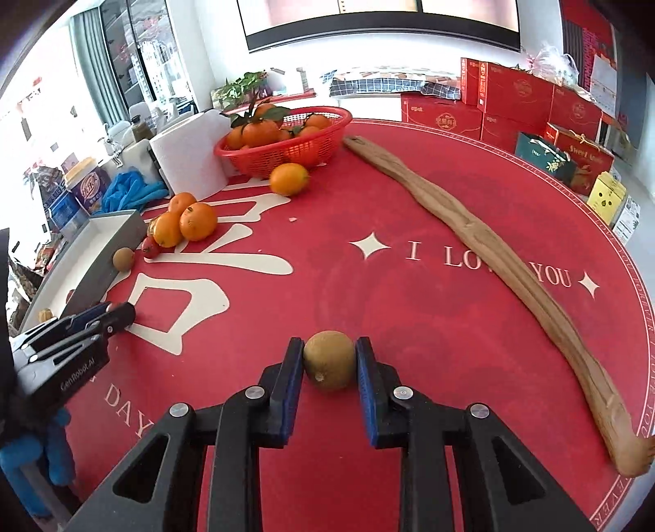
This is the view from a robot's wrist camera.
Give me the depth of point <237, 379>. Point <237, 379> lies at roughly 12.8 cm from the camera.
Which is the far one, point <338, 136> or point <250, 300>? Of the pair point <338, 136> and point <250, 300>, the one farther out is point <338, 136>.
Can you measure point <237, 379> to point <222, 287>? The vector from point <237, 379> to point <222, 287> has a length of 7.3 cm.
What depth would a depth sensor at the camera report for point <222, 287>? The camera is separated from point <222, 287> by 17.4 cm.
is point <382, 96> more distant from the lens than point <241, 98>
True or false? False
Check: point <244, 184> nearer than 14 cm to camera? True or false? False
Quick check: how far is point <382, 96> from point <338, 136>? The straight-line distance between point <382, 96> and point <338, 136> is 128.6 cm.
